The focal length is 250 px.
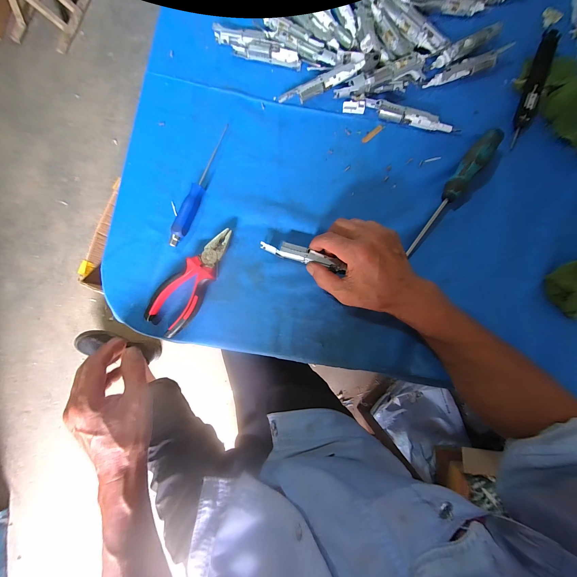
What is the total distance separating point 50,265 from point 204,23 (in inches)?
42.29

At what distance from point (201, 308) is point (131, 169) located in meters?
0.229

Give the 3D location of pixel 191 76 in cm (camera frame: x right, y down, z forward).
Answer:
(-14.8, -32.4, 38.6)

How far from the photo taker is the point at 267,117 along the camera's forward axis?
1.226ft

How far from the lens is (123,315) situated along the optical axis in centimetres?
34.6

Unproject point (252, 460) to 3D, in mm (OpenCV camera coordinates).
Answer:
(-65, 308, 455)

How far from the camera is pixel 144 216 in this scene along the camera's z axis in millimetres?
361

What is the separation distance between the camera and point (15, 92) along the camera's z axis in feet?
3.481

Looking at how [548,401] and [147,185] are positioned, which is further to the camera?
[147,185]

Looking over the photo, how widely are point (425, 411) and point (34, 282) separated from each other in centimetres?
153.9

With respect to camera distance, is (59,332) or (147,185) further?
(59,332)

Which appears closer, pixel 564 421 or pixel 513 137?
pixel 564 421

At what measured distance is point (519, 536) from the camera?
0.636 feet

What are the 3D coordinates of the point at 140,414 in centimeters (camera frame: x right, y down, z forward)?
(-16.5, 14.1, 28.2)

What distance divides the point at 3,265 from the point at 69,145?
548 millimetres

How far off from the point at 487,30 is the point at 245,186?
0.403 metres

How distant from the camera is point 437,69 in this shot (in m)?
0.356

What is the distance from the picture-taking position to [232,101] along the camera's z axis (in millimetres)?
377

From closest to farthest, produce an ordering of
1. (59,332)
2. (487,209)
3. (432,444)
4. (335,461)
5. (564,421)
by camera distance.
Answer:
1. (564,421)
2. (487,209)
3. (335,461)
4. (432,444)
5. (59,332)

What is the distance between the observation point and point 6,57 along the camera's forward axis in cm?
109.2

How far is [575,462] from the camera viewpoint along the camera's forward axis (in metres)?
0.222

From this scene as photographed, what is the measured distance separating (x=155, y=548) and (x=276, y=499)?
14.3cm

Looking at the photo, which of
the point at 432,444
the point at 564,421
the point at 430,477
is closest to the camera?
the point at 564,421
